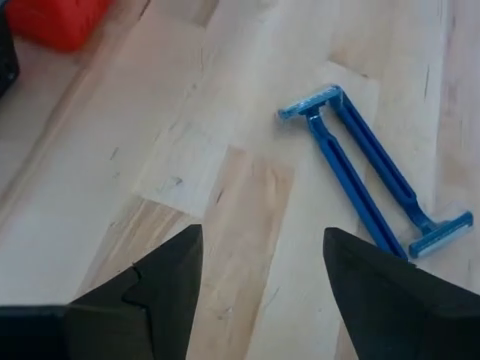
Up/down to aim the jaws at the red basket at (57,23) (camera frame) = up
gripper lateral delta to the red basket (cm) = left: 11.5
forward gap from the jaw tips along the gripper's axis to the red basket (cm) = 11.2
